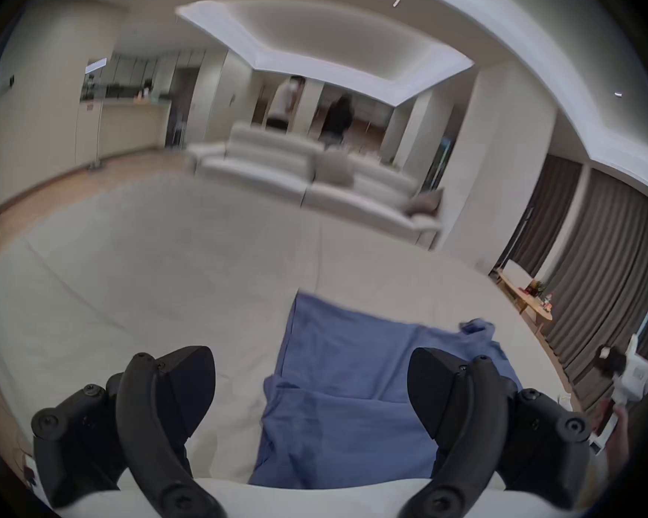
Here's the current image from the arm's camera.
Prompt: Could you tell me how far apart pixel <261, 147> and pixel <336, 412> really are (inches)?
Response: 99.5

Prompt: How far is pixel <350, 84> from me, looking through this camera (inches)?
Response: 153.8

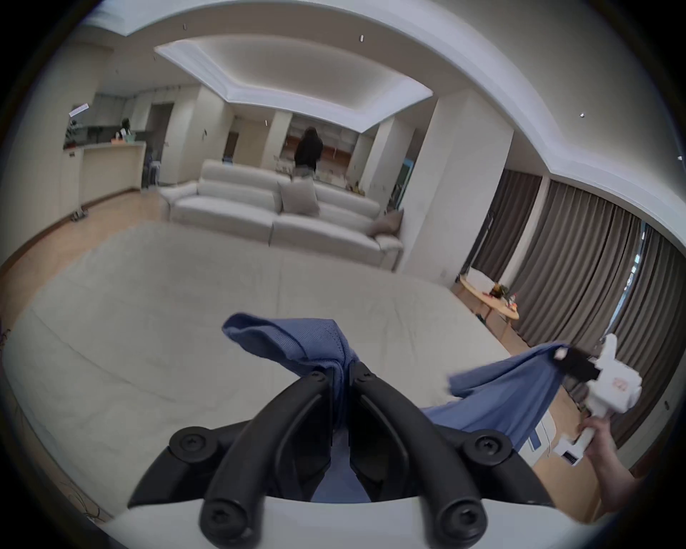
Prompt: Could you tell me how far apart pixel <432, 352> and pixel <370, 120> really are (inches)?
Response: 201.1

Prompt: How far is pixel <286, 215> from me, looking through this camera (inches)?
Response: 82.7

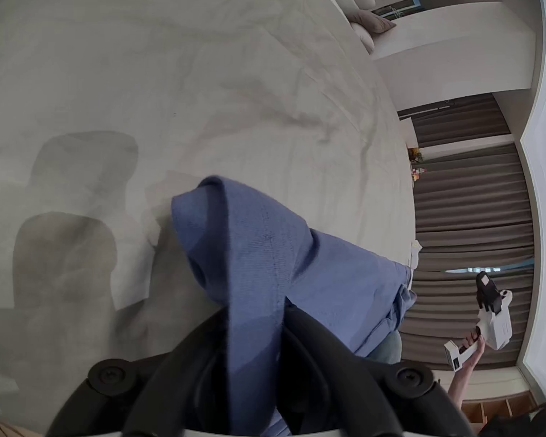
Prompt: Could you tell me how far apart pixel <438, 180> and pixel <415, 59> really are (inches)?
Response: 79.7

Prompt: How far is pixel <442, 211> from me, looking through this camera (inches)?
Response: 93.8

